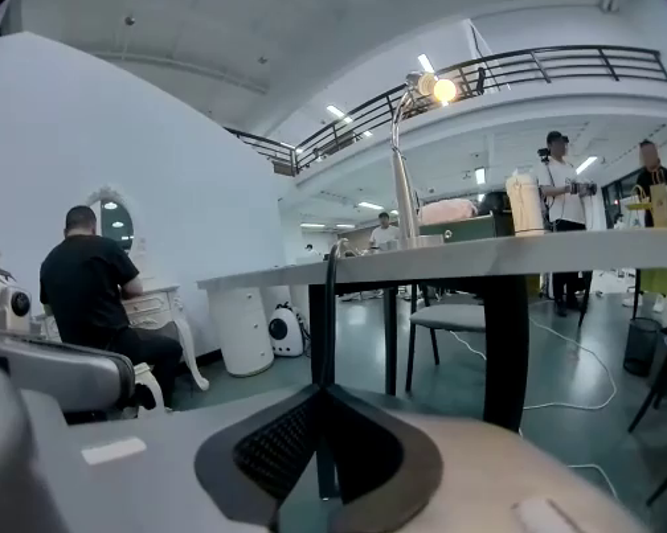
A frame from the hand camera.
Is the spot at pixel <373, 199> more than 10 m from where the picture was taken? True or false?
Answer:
False.
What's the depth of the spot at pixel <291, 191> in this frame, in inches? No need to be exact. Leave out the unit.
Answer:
179
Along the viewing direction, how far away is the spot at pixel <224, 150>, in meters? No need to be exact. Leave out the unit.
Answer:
1.84
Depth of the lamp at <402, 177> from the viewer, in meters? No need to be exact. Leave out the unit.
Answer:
0.43
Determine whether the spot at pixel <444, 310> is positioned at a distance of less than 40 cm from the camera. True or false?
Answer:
False.
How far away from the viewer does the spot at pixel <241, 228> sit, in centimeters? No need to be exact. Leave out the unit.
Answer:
197
